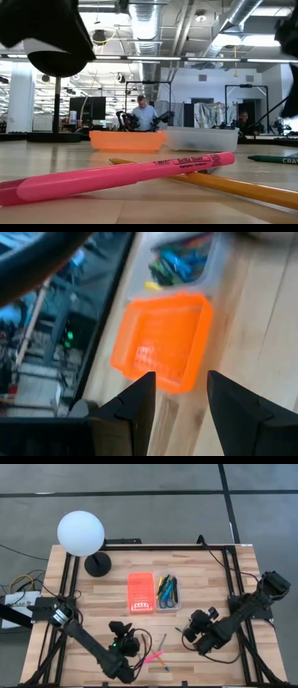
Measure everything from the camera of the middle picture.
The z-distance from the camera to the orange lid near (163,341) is 34.0 centimeters.
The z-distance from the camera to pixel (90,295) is 329.0 centimeters.
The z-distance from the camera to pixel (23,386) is 304.2 centimeters.
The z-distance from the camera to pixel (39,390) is 315.0 centimeters.
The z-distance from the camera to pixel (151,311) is 38.9 centimeters.
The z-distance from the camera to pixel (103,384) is 48.5 centimeters.
